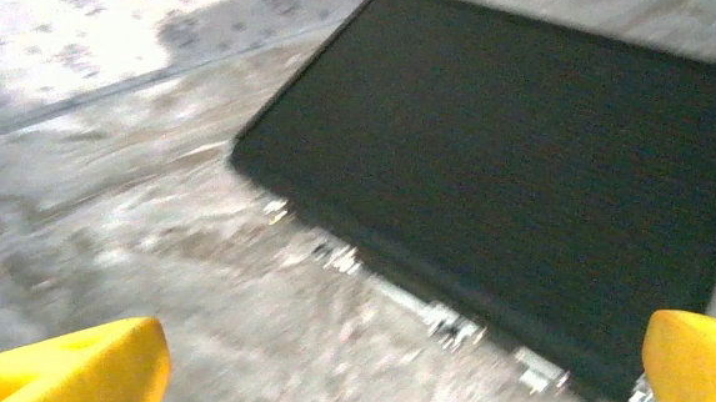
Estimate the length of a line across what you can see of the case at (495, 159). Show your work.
True size: about 21.5 cm
Edge pixels: (430, 331), (548, 22)
Size in the image = sqrt((548 - 430)^2 + (331 - 22)^2) = 331 px
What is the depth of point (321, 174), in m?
0.305
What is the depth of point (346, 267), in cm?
33.5
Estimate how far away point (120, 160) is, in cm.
46.1
